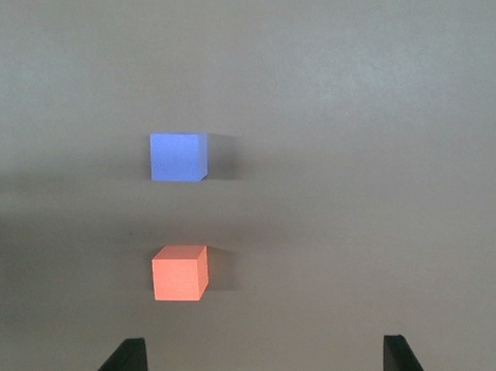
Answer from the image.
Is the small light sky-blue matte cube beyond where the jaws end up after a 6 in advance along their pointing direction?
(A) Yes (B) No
(A) Yes

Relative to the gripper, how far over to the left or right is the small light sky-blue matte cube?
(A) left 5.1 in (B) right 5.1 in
(A) left 5.1 in

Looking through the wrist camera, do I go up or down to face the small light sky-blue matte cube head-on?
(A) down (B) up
(B) up

